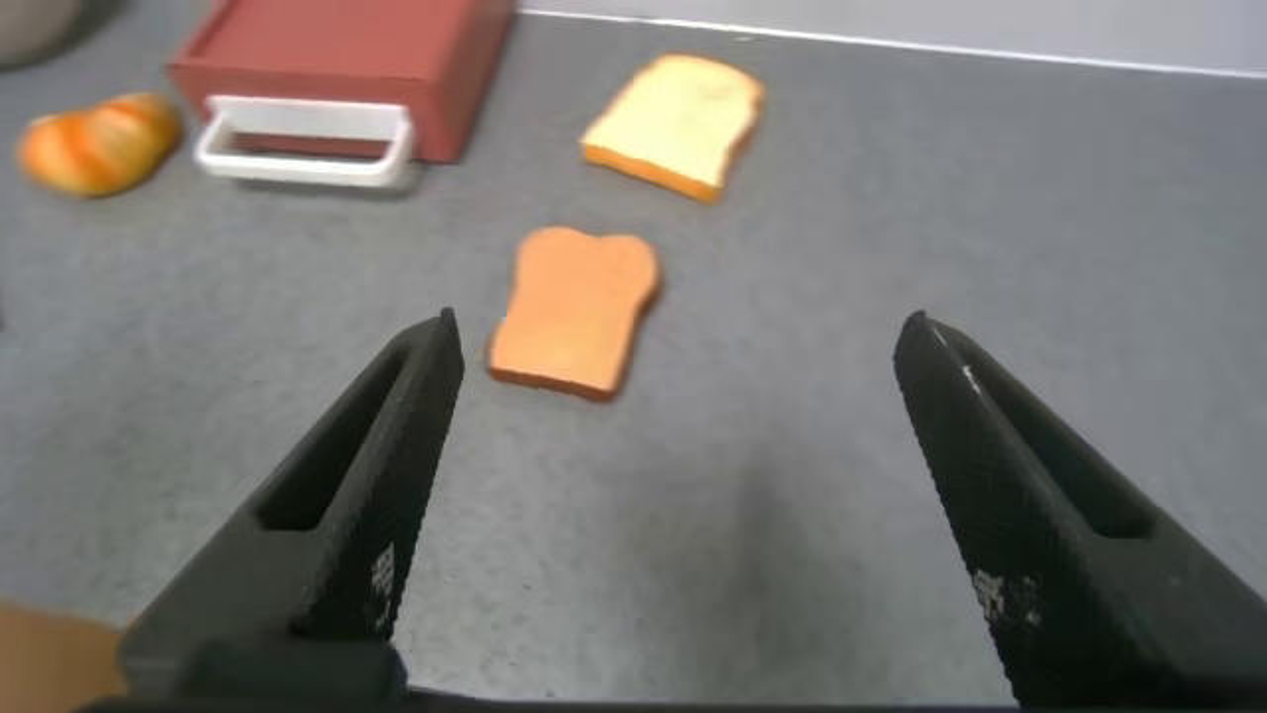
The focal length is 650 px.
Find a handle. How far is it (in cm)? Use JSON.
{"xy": [252, 115], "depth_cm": 46.7}
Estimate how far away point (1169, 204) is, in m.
0.46
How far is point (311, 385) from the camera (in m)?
0.40
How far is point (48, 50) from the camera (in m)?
0.59
